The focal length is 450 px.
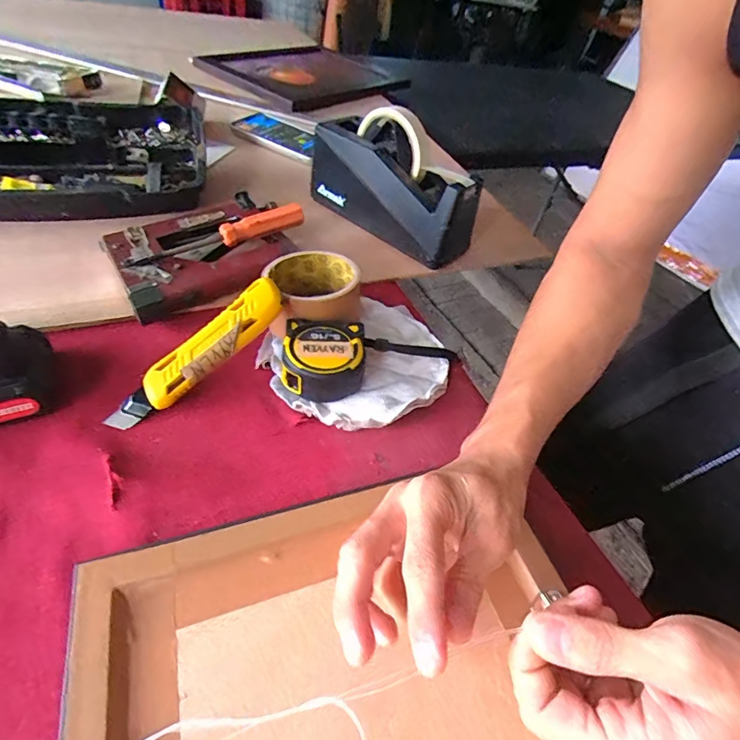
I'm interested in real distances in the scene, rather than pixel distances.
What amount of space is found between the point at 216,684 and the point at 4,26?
4.350 feet

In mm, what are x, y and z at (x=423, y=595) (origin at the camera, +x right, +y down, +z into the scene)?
(24, 99, 194)

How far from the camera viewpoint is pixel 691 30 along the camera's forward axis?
208mm

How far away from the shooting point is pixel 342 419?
353 mm

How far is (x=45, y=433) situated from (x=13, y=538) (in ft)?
0.250

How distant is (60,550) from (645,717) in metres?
0.305

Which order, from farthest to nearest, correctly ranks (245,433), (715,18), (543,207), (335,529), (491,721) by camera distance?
(543,207) → (245,433) → (335,529) → (491,721) → (715,18)

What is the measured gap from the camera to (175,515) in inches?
11.37

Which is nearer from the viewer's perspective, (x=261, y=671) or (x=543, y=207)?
(x=261, y=671)

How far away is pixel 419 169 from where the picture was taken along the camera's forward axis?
0.497 m

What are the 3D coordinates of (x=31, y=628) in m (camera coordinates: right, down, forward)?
(-0.181, 0.138, 0.239)

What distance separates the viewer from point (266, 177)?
2.029ft

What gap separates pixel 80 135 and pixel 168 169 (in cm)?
9.2

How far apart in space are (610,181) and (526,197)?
170.4 cm

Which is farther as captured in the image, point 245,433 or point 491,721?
point 245,433

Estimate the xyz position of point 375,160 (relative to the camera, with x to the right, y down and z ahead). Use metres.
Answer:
(0.007, -0.239, 0.506)

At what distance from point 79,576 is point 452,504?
20.7cm

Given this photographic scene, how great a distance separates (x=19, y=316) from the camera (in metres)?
0.385

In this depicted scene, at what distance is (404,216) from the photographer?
19.92 inches

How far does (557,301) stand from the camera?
34.1 cm

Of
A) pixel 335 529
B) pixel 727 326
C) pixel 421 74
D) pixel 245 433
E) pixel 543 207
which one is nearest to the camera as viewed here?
pixel 335 529

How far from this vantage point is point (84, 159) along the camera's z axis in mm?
501
